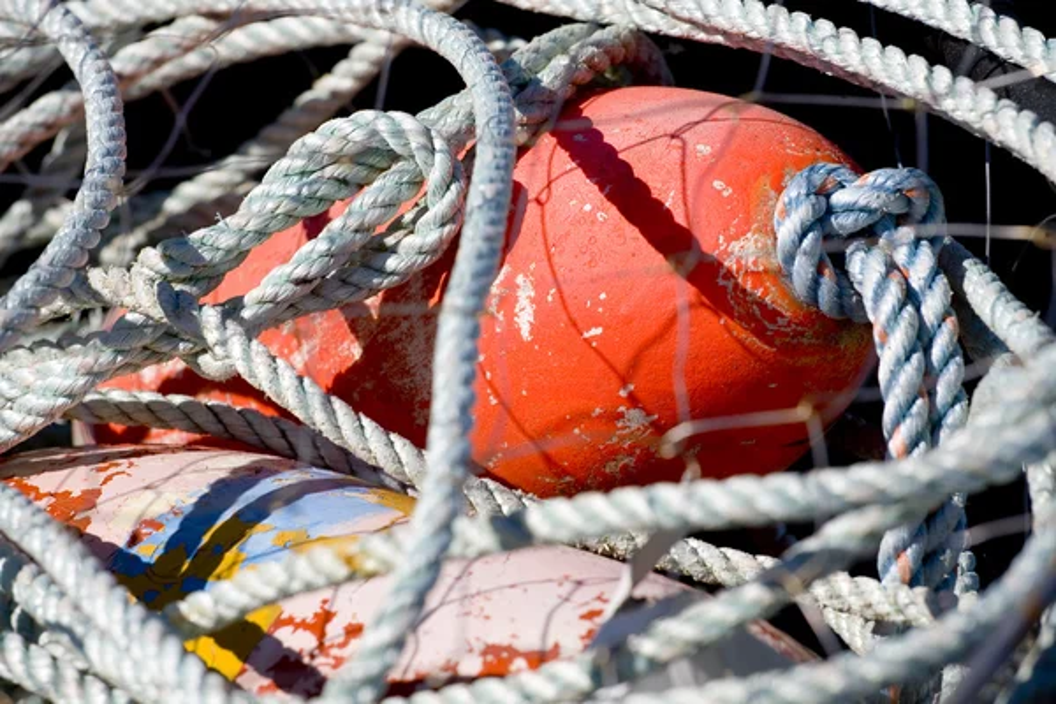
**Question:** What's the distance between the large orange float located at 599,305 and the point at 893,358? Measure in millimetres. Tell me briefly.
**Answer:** About 96 millimetres apart.

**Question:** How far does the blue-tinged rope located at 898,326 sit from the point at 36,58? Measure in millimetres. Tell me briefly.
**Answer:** Around 373 millimetres.

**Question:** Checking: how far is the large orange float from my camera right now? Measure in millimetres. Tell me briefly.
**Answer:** I'd say 583 millimetres.

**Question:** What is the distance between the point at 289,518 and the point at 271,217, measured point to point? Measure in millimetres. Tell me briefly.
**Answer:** I get 103 millimetres.

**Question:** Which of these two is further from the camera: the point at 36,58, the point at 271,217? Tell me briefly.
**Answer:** The point at 36,58, it's more distant.

